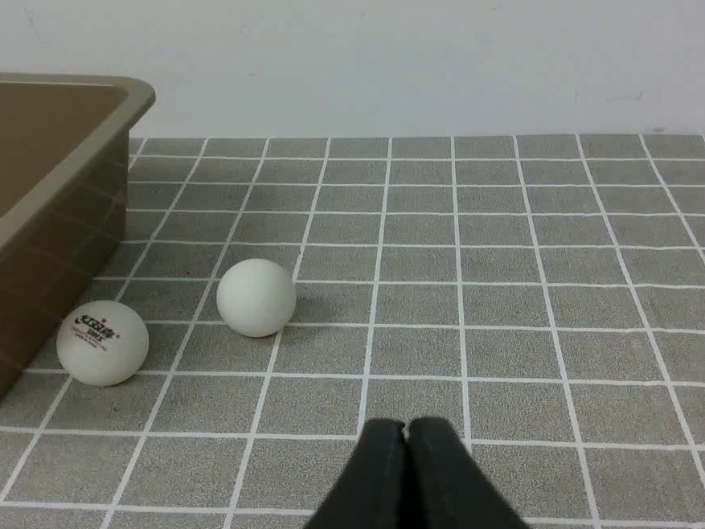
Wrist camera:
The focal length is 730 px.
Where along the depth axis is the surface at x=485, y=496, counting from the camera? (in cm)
About 8.8 cm.
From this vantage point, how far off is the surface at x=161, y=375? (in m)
About 0.366 m.
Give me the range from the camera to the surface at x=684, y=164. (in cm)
About 52.2 cm.
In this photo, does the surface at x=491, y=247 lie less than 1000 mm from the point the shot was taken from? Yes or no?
Yes.
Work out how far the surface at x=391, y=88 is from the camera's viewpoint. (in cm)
About 56.1 cm.
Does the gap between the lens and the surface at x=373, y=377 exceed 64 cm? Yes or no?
No.
